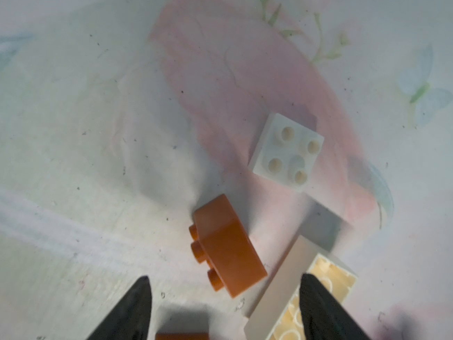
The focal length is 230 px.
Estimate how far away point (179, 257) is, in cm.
13.2
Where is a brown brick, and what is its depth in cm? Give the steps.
Position in the image: (225, 248)
Opposite edges: (199, 262), (247, 234)
Apparent span = sqrt((247 - 199)^2 + (262 - 234)^2) = 56 px
Real span ≈ 2.5 cm
Depth = focal length * real span / apparent span = 230 * 2.5 / 56 = 10.3 cm
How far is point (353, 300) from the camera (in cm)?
16.2
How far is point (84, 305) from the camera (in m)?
0.12
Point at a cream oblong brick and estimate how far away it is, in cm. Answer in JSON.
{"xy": [284, 282], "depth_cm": 13.2}
